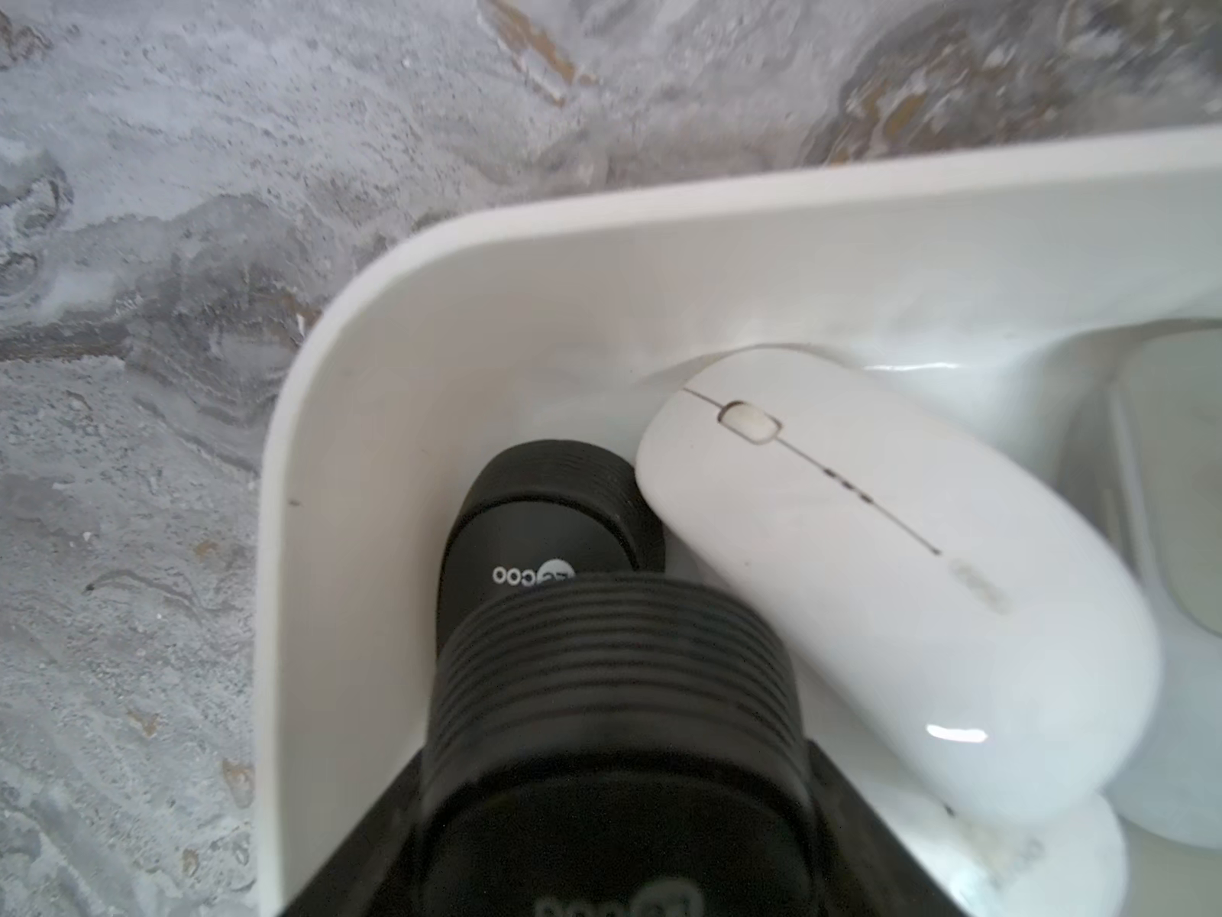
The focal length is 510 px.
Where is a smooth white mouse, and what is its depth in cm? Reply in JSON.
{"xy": [932, 578], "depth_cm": 9.4}
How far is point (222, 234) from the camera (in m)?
0.17
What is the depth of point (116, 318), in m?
0.18
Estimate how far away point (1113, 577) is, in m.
0.09
